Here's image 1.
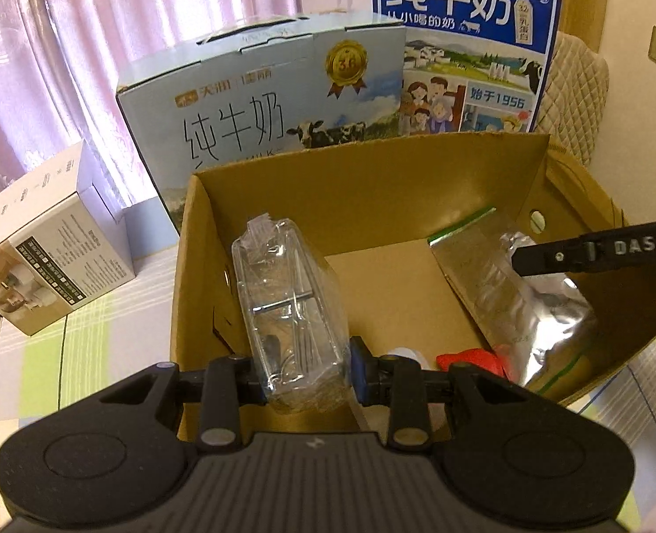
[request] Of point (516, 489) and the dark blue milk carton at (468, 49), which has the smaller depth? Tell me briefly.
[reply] The closer one is point (516, 489).
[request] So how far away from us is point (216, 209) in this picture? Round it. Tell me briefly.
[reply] About 25 cm.
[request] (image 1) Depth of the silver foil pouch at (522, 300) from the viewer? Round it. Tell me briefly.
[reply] 23 cm.
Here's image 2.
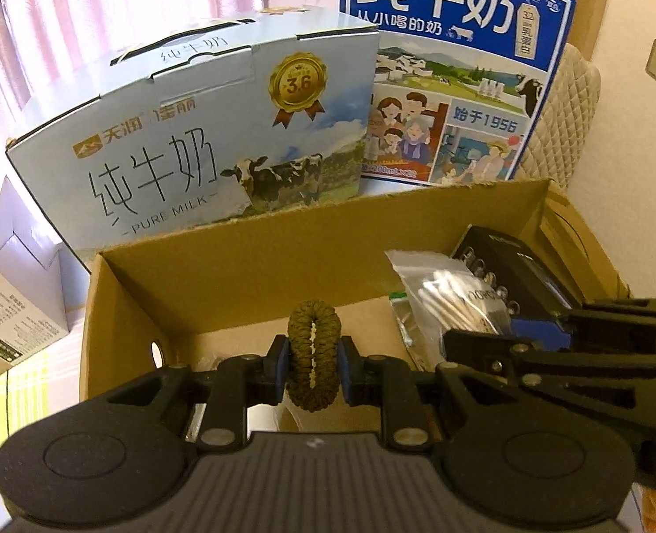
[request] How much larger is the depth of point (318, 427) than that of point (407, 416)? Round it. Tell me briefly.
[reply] It's 16 cm deeper.
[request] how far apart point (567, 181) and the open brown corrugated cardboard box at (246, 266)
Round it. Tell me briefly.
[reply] approx 82 cm
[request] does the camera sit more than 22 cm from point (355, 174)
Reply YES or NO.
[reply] YES.
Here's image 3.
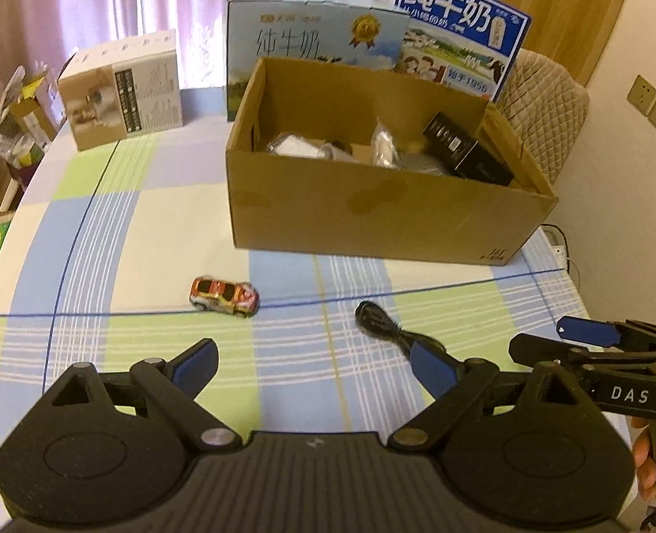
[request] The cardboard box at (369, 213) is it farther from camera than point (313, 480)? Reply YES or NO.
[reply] YES.
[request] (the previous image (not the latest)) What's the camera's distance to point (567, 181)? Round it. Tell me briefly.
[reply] 65 cm from the camera.
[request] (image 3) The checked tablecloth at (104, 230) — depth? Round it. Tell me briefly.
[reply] It's 32 cm away.
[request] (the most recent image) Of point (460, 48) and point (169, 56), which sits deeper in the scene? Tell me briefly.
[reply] I think point (460, 48).
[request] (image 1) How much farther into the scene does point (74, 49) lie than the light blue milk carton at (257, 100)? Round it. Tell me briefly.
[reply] I'd say 40 cm.
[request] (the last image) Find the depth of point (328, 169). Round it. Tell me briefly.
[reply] Around 25 cm.
